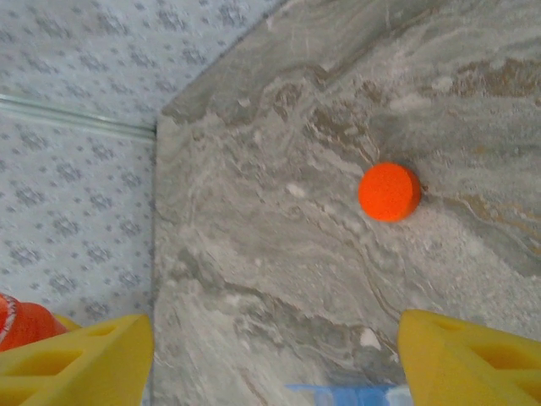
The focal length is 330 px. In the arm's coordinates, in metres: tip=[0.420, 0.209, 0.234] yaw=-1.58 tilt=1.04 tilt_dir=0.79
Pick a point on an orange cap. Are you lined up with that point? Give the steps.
Orange cap: at (390, 188)
Going straight down, the gripper lands at: (515, 289)
Error right in the image ~ -0.073 m
Error up in the image ~ 0.083 m
Image right, in the arm's axes = (cos(yaw), sin(yaw)) = (cos(-1.58), sin(-1.58)) = (-0.009, -1.000)
Image up, in the arm's axes = (-sin(yaw), cos(yaw)) = (1.000, -0.009)
Move = error right * image right + error up * image up = -0.073 * (-0.009, -1.000) + 0.083 * (1.000, -0.009) = (0.084, 0.072) m
New position = tip + move = (0.420, 0.209) + (0.084, 0.072) = (0.504, 0.281) m
Length of the move = sqrt(0.084**2 + 0.072**2) = 0.111 m
Lined up (within 0.02 m)? 0.111 >= 0.02, so no
